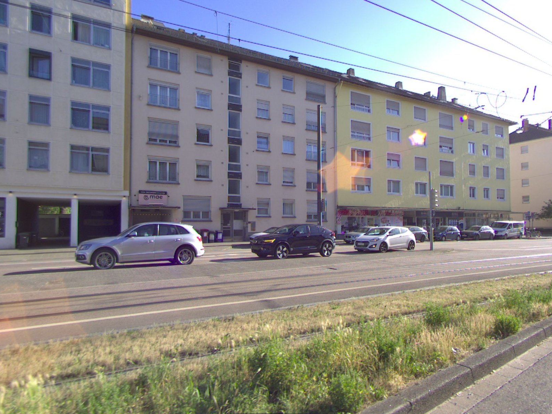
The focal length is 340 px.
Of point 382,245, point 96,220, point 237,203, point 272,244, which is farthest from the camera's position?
point 96,220

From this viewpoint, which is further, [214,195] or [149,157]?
[214,195]

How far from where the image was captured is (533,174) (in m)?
59.1

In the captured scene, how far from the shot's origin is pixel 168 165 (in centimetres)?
2594

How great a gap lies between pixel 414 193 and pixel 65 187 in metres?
34.2

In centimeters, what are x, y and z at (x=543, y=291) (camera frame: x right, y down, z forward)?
(453, 137, 582)

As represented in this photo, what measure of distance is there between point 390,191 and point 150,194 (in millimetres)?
24904

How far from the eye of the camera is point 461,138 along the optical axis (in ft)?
144

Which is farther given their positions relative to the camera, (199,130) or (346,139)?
(346,139)

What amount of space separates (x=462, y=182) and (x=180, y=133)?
35.7 meters

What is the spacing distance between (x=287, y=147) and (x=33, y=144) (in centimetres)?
1929

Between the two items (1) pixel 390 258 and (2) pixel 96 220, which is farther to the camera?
(2) pixel 96 220

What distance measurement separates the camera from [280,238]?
15654 millimetres

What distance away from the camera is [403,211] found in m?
40.5

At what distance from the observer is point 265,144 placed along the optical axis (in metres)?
30.3

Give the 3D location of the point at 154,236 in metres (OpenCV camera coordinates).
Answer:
(-4.50, 1.05, 12.47)

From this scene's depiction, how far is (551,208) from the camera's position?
53.3 meters

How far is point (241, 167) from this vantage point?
2854 centimetres

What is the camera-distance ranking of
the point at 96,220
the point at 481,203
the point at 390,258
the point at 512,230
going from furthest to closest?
the point at 481,203 > the point at 512,230 > the point at 96,220 > the point at 390,258

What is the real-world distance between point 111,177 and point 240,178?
32.7 ft

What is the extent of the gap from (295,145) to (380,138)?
10979mm

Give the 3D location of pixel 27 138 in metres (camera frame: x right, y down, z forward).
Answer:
(-15.64, -4.14, 21.09)

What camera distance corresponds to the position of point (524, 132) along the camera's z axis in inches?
2422
